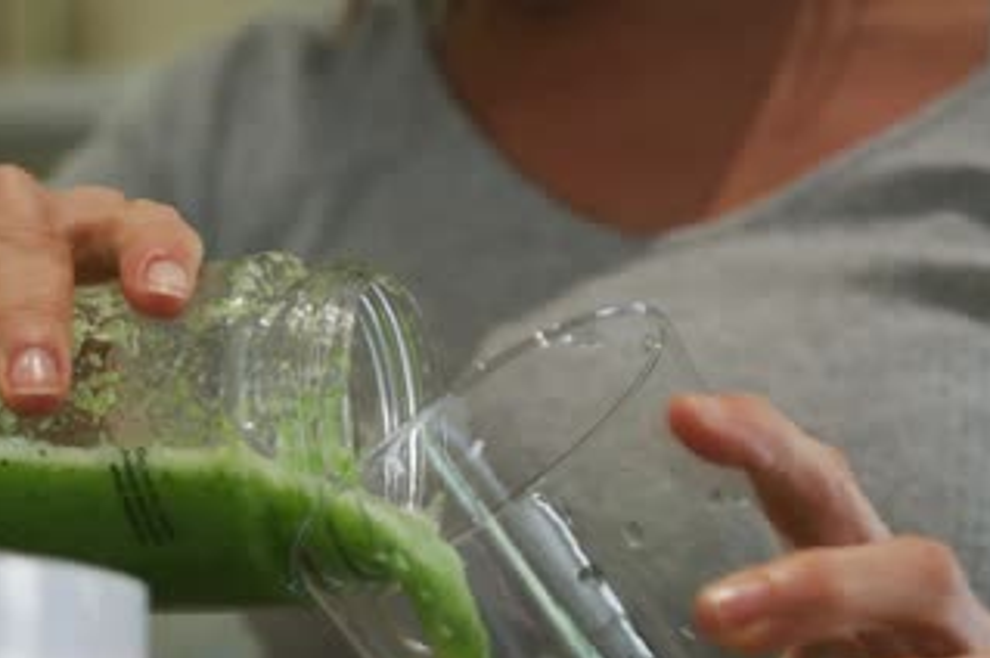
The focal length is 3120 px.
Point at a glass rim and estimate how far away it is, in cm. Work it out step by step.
Pixel: (504, 361)
Endpoints: (361, 482), (668, 321)
Size in pixels = √((668 - 361)² + (482 - 321)²) = 347 px
Real size ≈ 6.0 cm
Depth = focal length · real size / size in pixels = 3120 · 6.0 / 347 = 53.9 cm
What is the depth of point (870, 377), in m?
0.716
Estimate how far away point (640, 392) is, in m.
0.532
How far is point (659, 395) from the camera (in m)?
0.532
